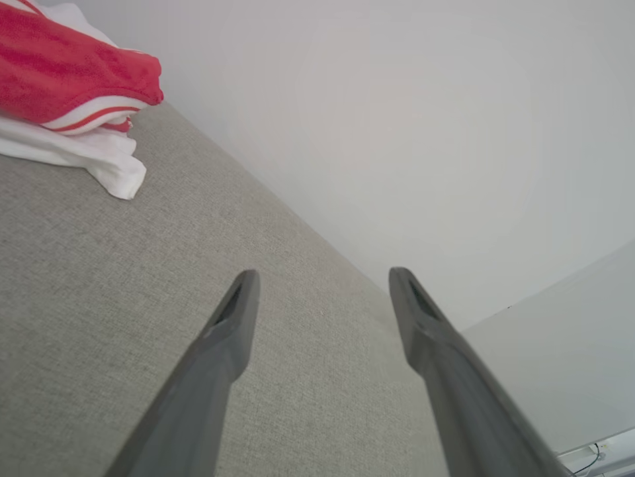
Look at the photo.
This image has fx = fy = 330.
shallower of the surface at (164, 231) and the surface at (451, 393) - The surface at (451, 393).
nearest to cam (the surface at (520, 99)|the surface at (556, 233)) - The surface at (520, 99).
the surface at (243, 102) depth beyond the surface at (32, 393) - 37 cm.
the surface at (281, 342) depth estimate - 26 cm.
real distance the surface at (243, 102) to the surface at (520, 99) - 45 cm.
distance the surface at (281, 342) to the surface at (556, 233) - 67 cm.
3D dist the surface at (32, 393) to the surface at (451, 393) - 18 cm.
